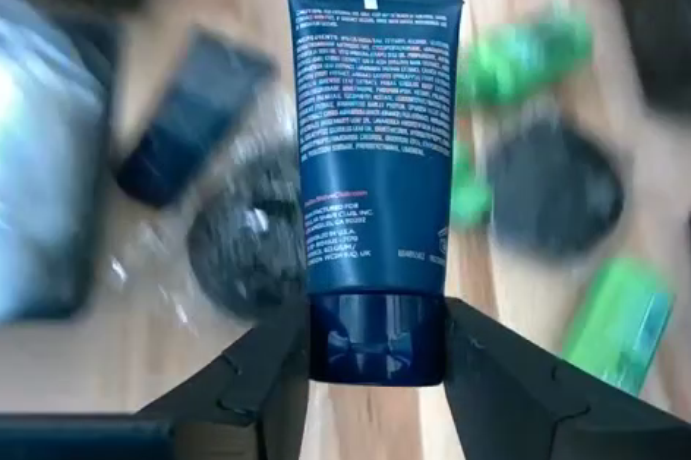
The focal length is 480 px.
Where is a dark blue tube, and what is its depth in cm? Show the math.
Location: (375, 28)
Opposite edges: (301, 179), (450, 186)
Size in pixels = sqrt((450 - 301)**2 + (186 - 179)**2) = 149 px
True size ~ 3.2 cm
Distance = focal length * true size / size in pixels = 480 * 3.2 / 149 = 10.3 cm
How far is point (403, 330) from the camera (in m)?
0.09
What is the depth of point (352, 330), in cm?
9.2
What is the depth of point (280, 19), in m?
0.26
